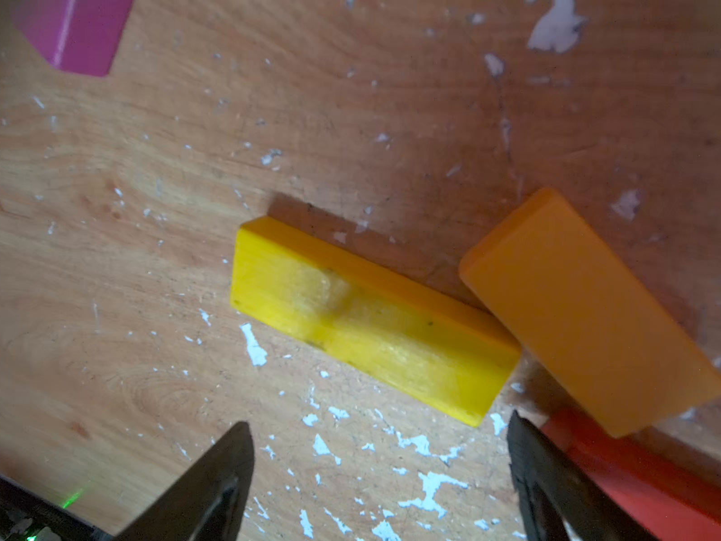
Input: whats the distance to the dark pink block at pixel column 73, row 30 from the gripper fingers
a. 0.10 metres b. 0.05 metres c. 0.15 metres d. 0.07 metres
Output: c
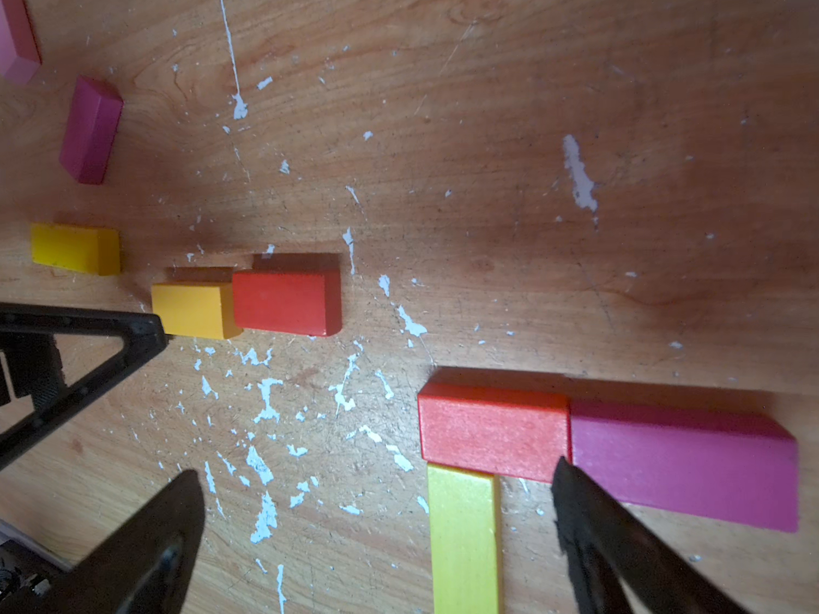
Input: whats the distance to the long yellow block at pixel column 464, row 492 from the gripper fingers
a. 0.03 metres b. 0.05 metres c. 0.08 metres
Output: c
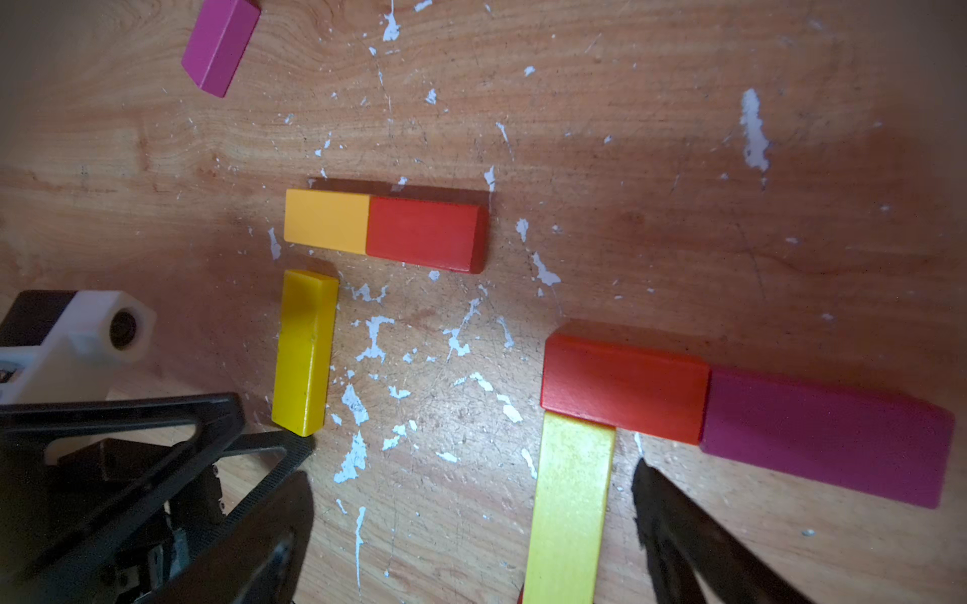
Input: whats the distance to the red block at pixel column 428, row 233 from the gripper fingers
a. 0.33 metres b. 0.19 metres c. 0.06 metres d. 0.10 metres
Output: d
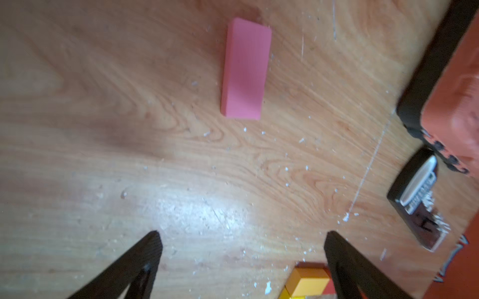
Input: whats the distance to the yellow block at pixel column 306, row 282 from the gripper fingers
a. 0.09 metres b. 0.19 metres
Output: b
